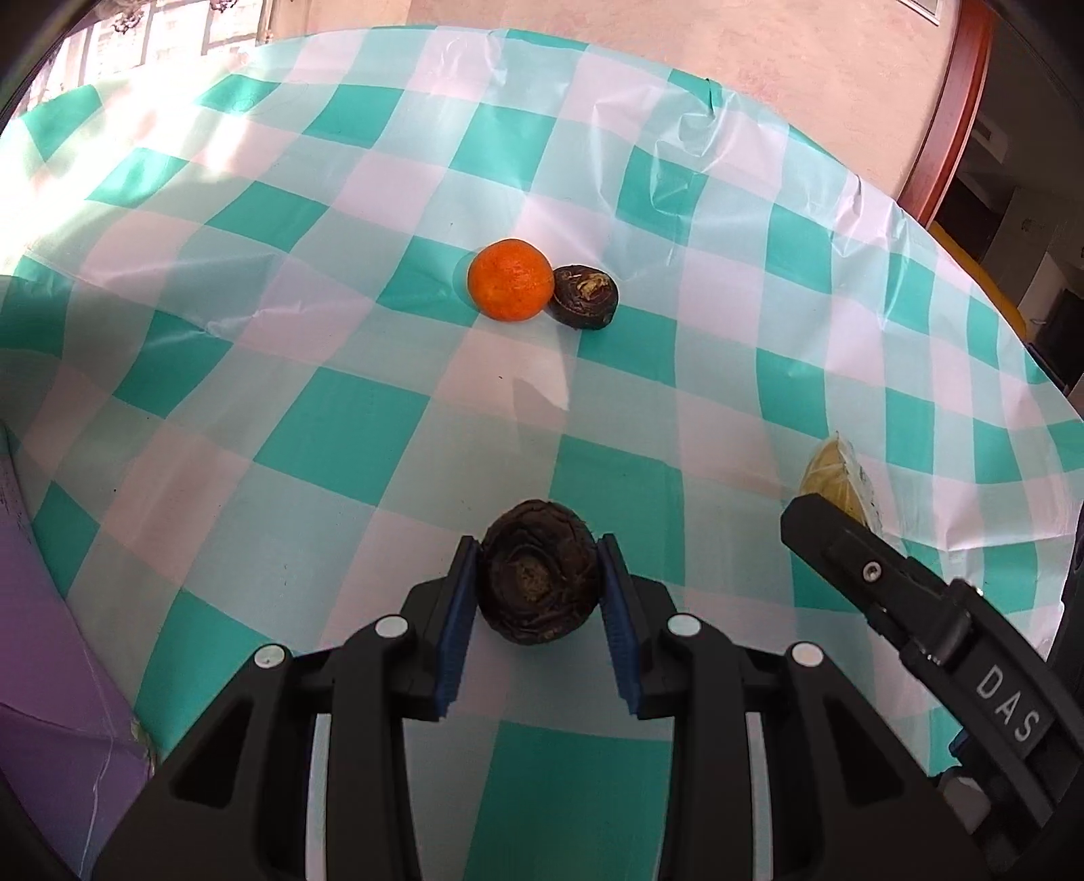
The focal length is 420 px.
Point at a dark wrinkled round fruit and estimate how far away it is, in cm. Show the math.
Position in the image: (540, 573)
Edges: (539, 499), (539, 644)
Span in pixels = 644 − 499 = 145 px
True span ≈ 3.9 cm
Depth = focal length × true span / span in pixels = 420 × 3.9 / 145 = 11.3 cm
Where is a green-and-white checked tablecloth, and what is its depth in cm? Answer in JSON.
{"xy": [337, 433], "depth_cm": 15.1}
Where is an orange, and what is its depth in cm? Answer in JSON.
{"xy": [509, 278], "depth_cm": 19.3}
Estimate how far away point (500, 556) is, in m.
0.108
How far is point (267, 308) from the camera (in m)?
0.172
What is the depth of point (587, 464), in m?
0.169
